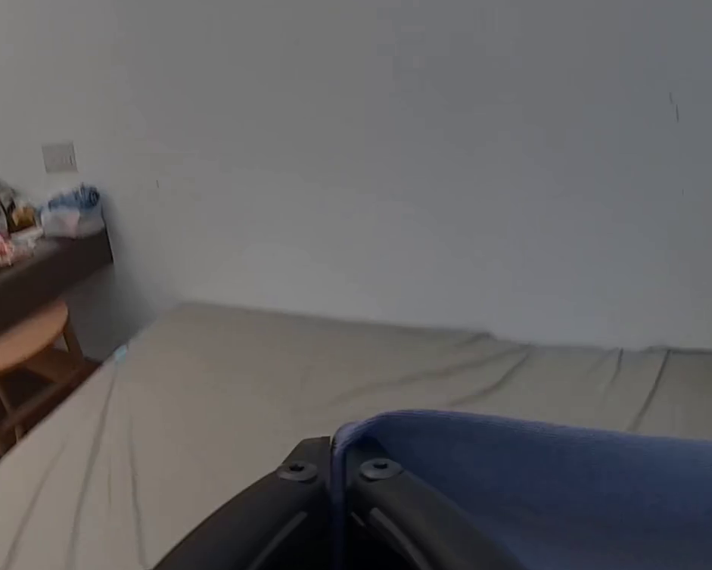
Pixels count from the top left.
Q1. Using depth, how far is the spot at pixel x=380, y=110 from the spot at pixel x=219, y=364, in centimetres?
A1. roughly 73.8 centimetres

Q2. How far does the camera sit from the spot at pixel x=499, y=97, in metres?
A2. About 0.891 metres from the camera.

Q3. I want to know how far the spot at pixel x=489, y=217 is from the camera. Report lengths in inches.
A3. I'd say 40.1 inches.

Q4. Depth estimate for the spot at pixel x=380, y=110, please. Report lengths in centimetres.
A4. Around 96.5 centimetres.

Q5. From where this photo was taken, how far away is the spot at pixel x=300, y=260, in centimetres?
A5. 118.6 centimetres, roughly.

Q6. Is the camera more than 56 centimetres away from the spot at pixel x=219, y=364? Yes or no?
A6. yes

